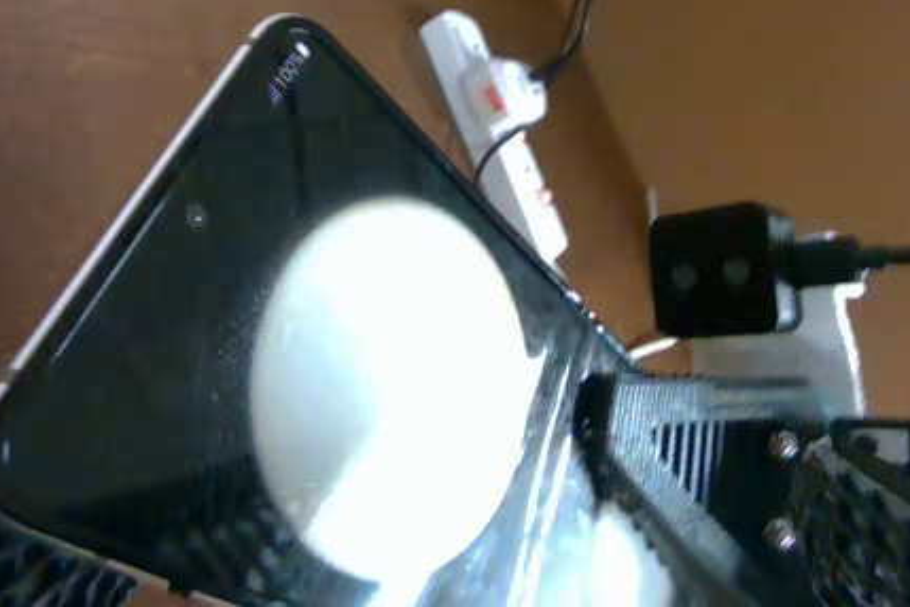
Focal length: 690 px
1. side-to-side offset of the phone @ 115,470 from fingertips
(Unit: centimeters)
It comes to 3.9cm left.
